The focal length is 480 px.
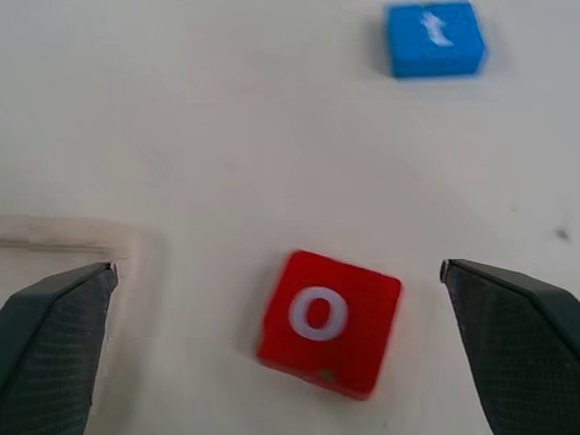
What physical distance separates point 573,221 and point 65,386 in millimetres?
146

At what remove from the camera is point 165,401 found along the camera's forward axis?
12.9 cm

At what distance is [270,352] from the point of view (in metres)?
0.121

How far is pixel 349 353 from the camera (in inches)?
4.71

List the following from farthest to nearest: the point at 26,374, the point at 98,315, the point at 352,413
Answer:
the point at 352,413, the point at 98,315, the point at 26,374

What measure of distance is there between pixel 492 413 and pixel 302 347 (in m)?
0.049

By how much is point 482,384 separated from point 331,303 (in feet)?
0.151

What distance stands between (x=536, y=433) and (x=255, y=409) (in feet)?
0.248

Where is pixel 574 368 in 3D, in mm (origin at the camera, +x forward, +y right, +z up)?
(65, 38, -20)

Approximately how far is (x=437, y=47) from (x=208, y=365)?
0.435 feet

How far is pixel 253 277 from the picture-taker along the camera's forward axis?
147 mm

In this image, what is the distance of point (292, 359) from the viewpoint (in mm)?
120

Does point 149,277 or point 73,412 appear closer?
point 73,412

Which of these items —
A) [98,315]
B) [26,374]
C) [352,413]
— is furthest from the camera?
[352,413]

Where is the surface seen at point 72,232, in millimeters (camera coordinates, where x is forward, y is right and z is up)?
(153, -71, -5)

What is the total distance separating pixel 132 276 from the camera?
0.147m

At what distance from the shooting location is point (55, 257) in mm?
150

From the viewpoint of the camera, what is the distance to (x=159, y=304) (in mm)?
144

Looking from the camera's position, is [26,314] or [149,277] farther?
[149,277]

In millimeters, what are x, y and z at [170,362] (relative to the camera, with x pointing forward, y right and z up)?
(135, -34, -42)

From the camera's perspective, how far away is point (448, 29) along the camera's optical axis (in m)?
0.178

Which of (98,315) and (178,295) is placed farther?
(178,295)

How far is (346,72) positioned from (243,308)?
101 millimetres
